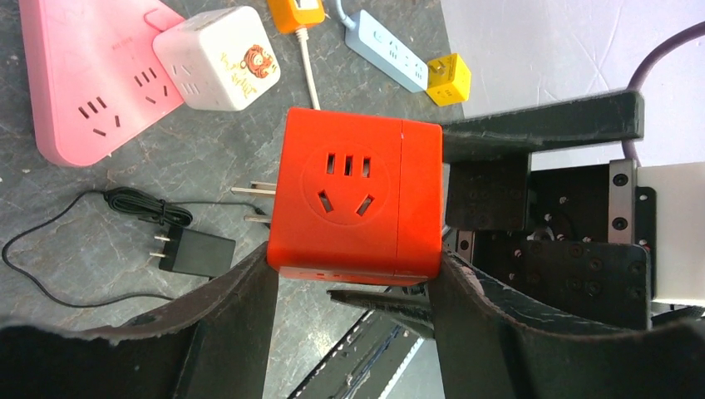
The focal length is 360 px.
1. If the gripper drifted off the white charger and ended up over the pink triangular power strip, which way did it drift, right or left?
left
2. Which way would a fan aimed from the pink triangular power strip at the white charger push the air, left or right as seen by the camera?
right
